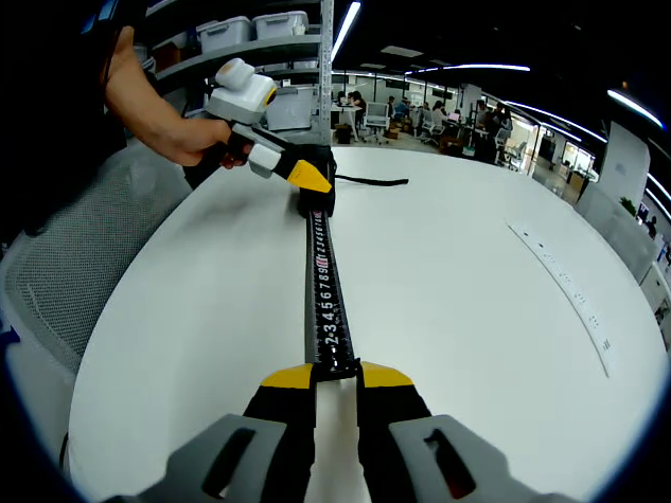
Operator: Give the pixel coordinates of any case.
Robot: (317, 200)
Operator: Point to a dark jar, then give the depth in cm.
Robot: not visible
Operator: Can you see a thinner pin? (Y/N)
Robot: N
